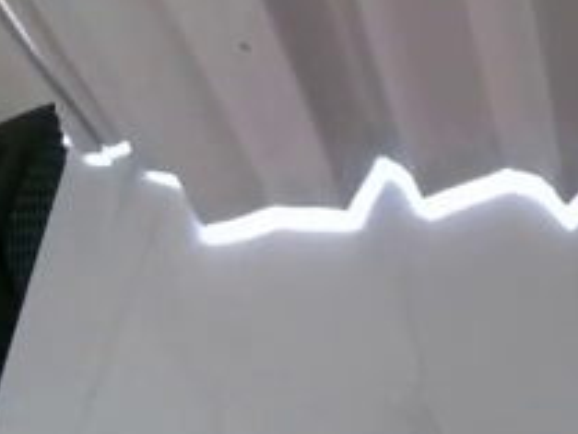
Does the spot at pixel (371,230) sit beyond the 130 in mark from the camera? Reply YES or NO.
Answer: NO
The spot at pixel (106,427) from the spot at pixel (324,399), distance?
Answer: ~32.8 cm
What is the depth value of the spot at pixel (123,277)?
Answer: ~149.1 cm
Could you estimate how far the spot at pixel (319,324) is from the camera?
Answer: ~132.8 cm
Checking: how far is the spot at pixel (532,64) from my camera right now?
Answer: ~118.1 cm
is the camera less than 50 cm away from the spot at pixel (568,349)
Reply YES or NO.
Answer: NO
